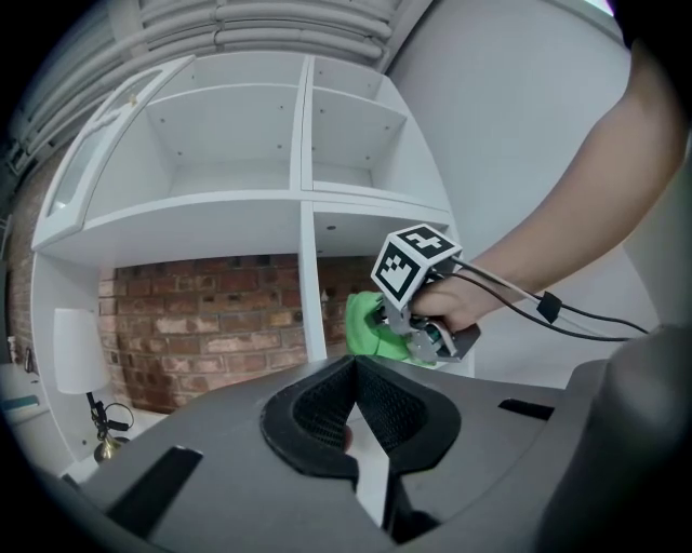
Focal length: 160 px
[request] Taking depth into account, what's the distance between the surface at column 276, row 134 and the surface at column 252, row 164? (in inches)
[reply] Roughly 5.1 inches.
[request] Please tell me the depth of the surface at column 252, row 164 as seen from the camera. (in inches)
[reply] Roughly 16.3 inches.
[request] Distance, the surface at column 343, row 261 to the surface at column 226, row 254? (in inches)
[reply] Roughly 13.3 inches.
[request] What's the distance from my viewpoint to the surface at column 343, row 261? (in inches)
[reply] Roughly 20.9 inches.
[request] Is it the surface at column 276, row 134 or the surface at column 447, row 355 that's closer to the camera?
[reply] The surface at column 447, row 355.
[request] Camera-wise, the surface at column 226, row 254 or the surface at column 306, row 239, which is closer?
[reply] The surface at column 306, row 239.
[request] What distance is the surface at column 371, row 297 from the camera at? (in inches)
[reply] Roughly 12.4 inches.
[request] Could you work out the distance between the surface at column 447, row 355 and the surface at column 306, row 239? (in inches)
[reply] Roughly 8.8 inches.
